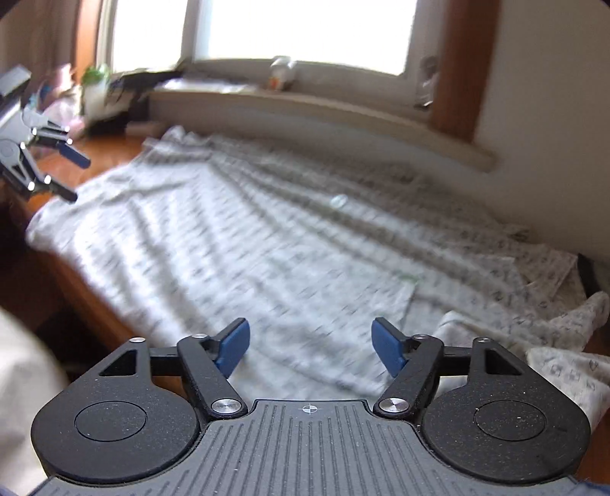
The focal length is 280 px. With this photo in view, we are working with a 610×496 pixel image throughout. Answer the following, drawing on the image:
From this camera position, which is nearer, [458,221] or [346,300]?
[346,300]

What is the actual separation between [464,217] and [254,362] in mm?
341

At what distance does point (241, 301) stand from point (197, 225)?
0.121m

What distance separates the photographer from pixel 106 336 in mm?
194

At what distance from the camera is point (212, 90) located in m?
0.480

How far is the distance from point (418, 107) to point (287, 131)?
25.1 centimetres

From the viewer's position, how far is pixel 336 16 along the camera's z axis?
44.7cm

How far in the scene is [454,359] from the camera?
0.084 meters

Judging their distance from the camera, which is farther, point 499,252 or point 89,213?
point 499,252

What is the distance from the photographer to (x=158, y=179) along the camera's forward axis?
1.187ft

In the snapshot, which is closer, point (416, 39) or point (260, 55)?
point (416, 39)

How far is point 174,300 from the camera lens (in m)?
0.191

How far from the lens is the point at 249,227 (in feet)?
0.945

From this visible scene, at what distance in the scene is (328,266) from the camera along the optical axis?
255 millimetres

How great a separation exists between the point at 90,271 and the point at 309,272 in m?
0.200

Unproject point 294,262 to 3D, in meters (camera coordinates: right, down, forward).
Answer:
(-0.018, 0.006, 0.253)

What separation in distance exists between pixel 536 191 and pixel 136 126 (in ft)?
2.825

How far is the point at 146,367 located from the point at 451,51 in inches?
18.44

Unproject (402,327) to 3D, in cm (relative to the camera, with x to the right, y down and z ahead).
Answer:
(6.7, 5.5, 20.3)

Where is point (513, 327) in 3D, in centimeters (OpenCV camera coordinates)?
(18.3, 6.6, 20.8)

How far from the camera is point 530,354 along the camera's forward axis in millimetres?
177

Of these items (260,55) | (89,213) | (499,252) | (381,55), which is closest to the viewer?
(89,213)

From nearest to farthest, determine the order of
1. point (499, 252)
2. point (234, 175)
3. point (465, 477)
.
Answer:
point (465, 477) → point (499, 252) → point (234, 175)
